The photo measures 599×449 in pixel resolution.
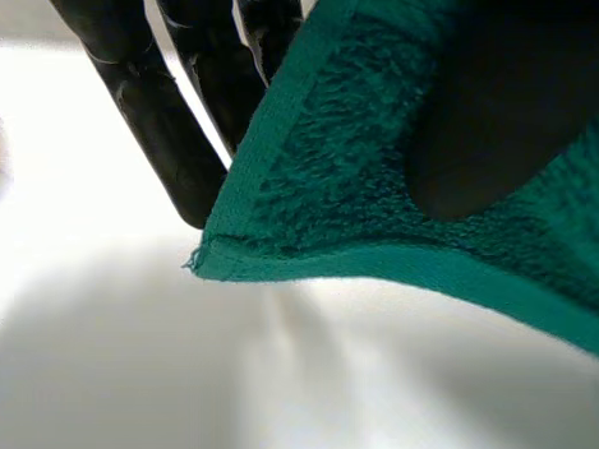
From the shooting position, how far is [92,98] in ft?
1.243

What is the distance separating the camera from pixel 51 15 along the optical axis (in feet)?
1.885

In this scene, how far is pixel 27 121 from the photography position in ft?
1.092

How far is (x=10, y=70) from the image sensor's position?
1.423ft

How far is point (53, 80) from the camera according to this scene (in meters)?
0.415

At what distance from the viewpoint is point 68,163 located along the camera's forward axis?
0.928 ft

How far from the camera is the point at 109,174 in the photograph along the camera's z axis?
0.902 feet

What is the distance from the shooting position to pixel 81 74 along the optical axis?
0.433 meters
